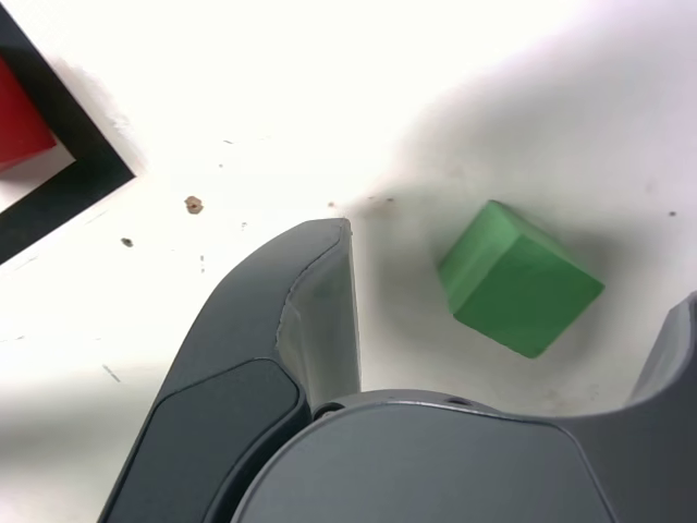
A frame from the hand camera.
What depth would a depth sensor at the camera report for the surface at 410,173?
roughly 175mm
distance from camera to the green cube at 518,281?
roughly 148mm
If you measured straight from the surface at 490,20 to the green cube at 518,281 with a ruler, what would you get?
roughly 93mm
